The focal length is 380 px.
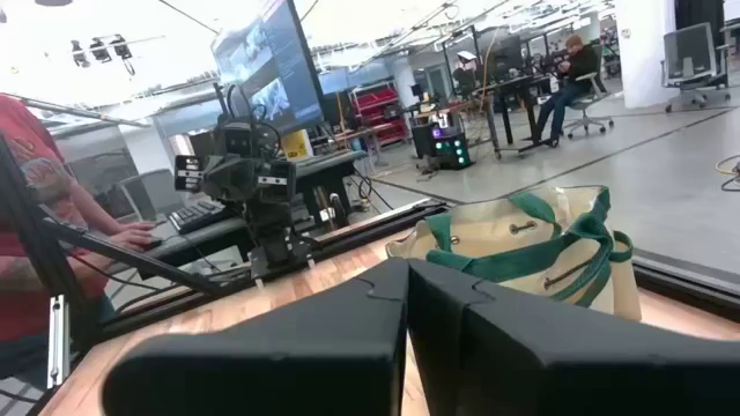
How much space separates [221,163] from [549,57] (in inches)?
208.66

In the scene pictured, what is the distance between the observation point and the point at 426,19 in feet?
16.932

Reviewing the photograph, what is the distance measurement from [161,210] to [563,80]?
4.813 meters

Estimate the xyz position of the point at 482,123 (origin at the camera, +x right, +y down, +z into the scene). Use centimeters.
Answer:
(156.4, -120.4, 524.5)

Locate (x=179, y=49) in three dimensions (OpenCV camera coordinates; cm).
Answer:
(-222.3, -185.5, 431.2)

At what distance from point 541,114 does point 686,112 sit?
5.244ft

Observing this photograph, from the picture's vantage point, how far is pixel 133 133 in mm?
4256

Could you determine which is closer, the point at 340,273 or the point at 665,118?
the point at 340,273

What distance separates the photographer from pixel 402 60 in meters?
5.355

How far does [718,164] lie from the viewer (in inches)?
111.20

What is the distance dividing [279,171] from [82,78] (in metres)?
4.683

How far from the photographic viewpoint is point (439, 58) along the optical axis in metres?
5.349

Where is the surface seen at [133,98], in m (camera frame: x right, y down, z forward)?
(-2.719, -1.259, 4.245)

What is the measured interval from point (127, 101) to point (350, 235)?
4.533 meters

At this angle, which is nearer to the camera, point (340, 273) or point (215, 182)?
point (215, 182)

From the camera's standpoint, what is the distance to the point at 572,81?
4688mm

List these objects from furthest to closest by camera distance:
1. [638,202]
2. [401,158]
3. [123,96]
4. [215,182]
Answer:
[401,158]
[123,96]
[638,202]
[215,182]

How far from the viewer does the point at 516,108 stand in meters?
5.406

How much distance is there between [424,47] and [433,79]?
0.442 meters

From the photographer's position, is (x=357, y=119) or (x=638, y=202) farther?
(x=357, y=119)

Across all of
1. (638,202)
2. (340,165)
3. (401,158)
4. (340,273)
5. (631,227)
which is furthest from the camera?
(401,158)

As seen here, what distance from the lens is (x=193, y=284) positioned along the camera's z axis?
2.304ft

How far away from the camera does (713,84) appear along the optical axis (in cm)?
452.4
